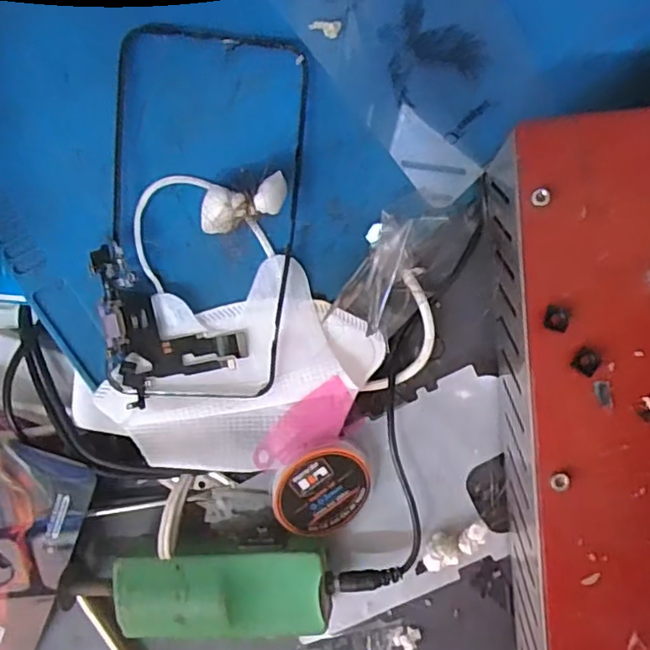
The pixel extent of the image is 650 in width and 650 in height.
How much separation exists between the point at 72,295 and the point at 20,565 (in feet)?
0.49

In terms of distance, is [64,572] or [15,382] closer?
[15,382]

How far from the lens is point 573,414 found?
0.22 m

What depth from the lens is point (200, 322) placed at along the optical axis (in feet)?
0.88

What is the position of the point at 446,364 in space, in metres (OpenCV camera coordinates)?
(0.060, 0.020, 0.302)

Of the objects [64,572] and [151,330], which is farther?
[64,572]

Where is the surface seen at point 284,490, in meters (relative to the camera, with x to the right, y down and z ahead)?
(-0.018, 0.075, 0.278)

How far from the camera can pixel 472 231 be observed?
0.976ft

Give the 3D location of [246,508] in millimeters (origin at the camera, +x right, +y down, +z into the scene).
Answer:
(-38, 89, 299)

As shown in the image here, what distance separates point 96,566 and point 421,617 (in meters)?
0.17

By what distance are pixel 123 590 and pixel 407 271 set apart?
198 mm

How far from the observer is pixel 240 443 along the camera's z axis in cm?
27.3

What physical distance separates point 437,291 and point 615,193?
100mm

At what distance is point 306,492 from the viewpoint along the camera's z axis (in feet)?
0.93

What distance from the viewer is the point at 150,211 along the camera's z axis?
10.09 inches

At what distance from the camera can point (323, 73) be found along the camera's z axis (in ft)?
0.82

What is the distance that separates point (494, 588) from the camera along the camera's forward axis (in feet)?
0.98

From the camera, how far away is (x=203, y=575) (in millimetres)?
280

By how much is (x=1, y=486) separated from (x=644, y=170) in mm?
296

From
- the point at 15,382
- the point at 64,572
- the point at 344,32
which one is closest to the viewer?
the point at 344,32

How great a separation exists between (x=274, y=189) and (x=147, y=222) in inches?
2.26

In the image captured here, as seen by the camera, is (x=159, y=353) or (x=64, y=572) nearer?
(x=159, y=353)

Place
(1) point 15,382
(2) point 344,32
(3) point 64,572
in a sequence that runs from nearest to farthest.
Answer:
(2) point 344,32, (1) point 15,382, (3) point 64,572
